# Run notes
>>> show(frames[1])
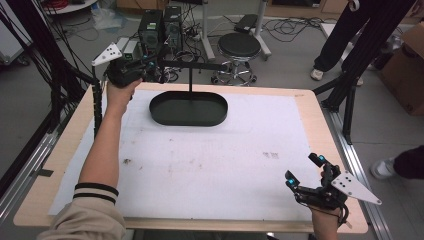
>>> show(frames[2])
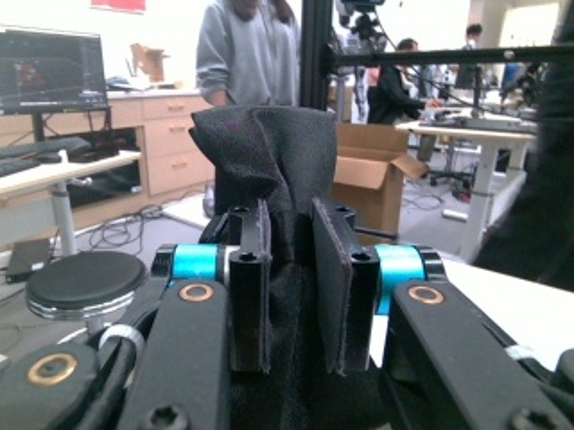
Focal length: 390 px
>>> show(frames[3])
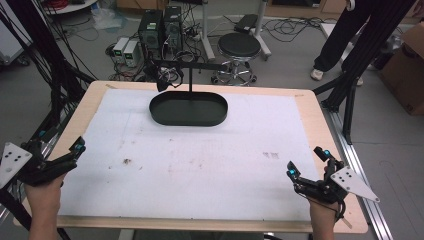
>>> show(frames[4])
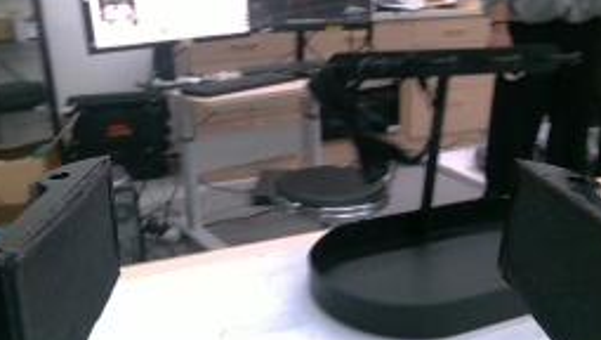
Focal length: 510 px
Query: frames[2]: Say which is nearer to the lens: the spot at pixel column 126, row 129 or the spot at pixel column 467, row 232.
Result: the spot at pixel column 467, row 232
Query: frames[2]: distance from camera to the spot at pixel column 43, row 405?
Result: approx. 0.05 m
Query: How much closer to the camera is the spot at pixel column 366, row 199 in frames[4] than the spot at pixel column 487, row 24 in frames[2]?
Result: 3.55 m
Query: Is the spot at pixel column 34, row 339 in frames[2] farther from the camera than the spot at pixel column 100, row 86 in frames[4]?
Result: nope
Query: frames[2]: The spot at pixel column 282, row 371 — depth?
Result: approx. 0.09 m
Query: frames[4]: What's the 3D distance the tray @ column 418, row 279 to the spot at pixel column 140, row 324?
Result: approx. 0.24 m
